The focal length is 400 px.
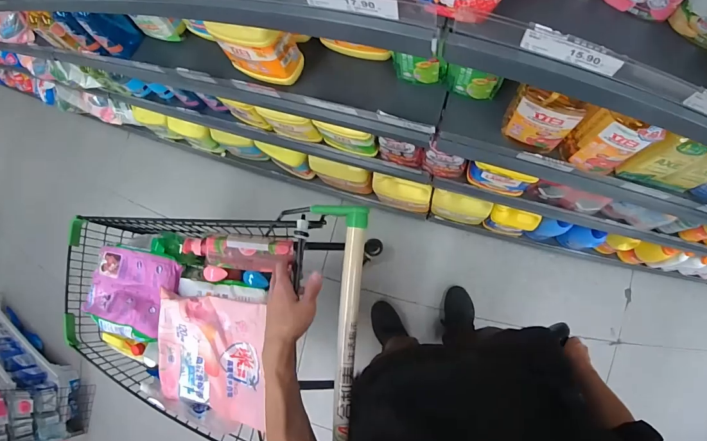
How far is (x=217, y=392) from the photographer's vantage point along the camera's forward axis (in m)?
0.759

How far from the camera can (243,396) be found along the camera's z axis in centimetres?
77.0

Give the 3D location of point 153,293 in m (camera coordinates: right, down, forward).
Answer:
(-0.472, 0.179, 0.831)

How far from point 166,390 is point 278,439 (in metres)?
0.438

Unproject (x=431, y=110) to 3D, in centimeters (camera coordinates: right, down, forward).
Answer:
(13.5, -19.5, 66.8)

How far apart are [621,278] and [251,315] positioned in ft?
4.515

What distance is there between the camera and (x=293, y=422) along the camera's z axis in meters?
0.478

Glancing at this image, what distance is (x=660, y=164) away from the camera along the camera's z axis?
0.479m

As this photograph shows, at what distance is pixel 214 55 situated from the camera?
731mm

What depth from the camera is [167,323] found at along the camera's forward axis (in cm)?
76.9

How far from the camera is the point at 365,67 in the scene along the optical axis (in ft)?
2.261

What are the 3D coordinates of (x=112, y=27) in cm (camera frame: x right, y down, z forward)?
(-60.4, -41.6, 73.2)

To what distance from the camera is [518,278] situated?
1.382 m

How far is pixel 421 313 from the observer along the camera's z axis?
1459 mm
